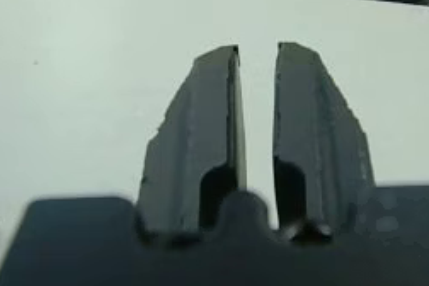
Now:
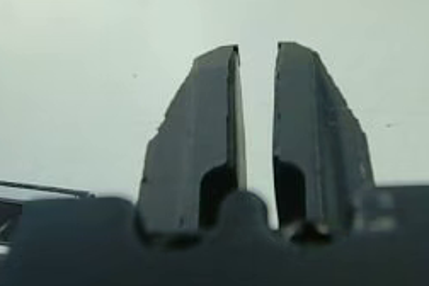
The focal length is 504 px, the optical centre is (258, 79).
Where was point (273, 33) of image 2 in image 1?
[188, 36]
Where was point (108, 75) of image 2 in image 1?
[6, 57]
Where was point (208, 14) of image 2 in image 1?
[121, 7]
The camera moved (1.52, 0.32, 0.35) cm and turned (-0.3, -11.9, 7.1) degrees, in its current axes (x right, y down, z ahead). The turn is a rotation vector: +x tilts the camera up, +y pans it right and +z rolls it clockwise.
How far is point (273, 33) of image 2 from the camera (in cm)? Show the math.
Match in image 1: (188, 36)
Lens distortion: small
Without the rotation = (188, 36) rotated by (0.3, 11.9, -7.1) degrees = (288, 36)
Parallax in x = 288 − 273 = 15 px
Pixels from centre = 288 − 258 = 30 px
Depth = (focal length × move right − pixels from centre × move ahead) / parallax = (504 × 1.52 − 30 × 0.35) / 15 = (766.08 − 10.5) / 15 = 755.58 / 15 = 50.4 cm
